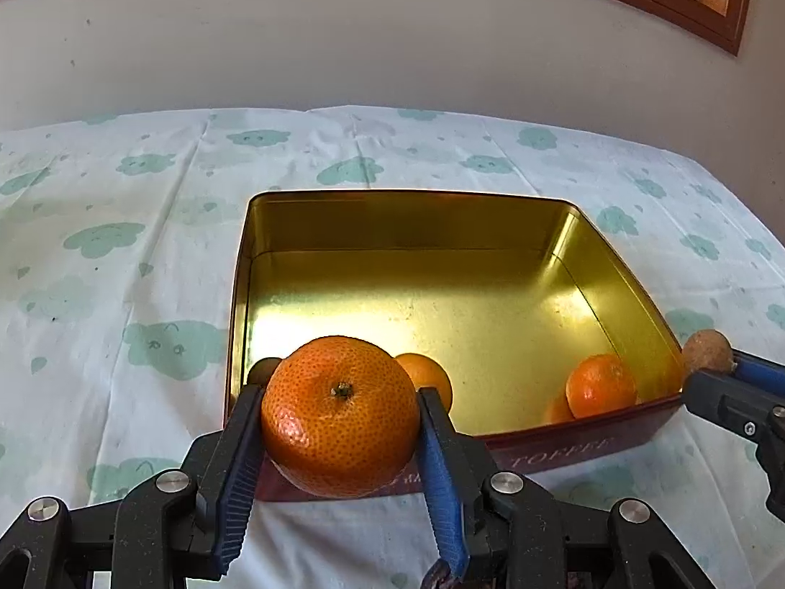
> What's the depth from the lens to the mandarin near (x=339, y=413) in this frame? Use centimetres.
9.6 cm
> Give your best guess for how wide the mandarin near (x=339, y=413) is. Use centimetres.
3.8 cm
